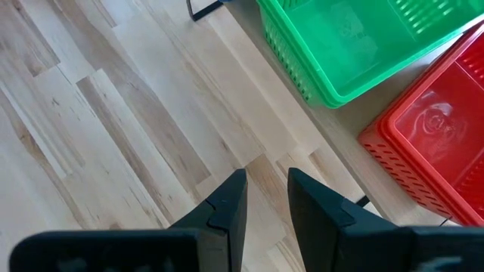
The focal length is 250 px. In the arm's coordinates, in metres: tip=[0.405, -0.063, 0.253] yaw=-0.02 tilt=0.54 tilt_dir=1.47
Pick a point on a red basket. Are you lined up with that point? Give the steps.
Red basket: at (422, 139)
Spot straight below the gripper: (244, 181)
Gap right in the image ~ 0.162 m
Gap up in the image ~ 0.039 m
Image right, in the arm's axes = (cos(yaw), sin(yaw)) = (cos(-0.02), sin(-0.02)) = (1.000, -0.020)
Image up, in the arm's axes = (-sin(yaw), cos(yaw)) = (0.020, 1.000)
Move = gap right * image right + gap up * image up = 0.162 * (1.000, -0.020) + 0.039 * (0.020, 1.000) = (0.163, 0.036) m
New position = tip + move = (0.405, -0.063) + (0.163, 0.036) = (0.568, -0.027) m
Distance to move = sqrt(0.163**2 + 0.036**2) = 0.167 m
Lined up (within 0.02 m)? 0.167 >= 0.02, so no
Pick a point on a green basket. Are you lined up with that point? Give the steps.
Green basket: at (343, 42)
Spot straight below the gripper: (244, 181)
Gap right in the image ~ 0.093 m
Gap up in the image ~ 0.139 m
Image right, in the arm's axes = (cos(yaw), sin(yaw)) = (cos(-0.02), sin(-0.02)) = (1.000, -0.020)
Image up, in the arm's axes = (-sin(yaw), cos(yaw)) = (0.020, 1.000)
Move = gap right * image right + gap up * image up = 0.093 * (1.000, -0.020) + 0.139 * (0.020, 1.000) = (0.096, 0.137) m
New position = tip + move = (0.405, -0.063) + (0.096, 0.137) = (0.501, 0.074) m
Distance to move = sqrt(0.096**2 + 0.137**2) = 0.167 m
Lined up (within 0.02 m)? 0.167 >= 0.02, so no
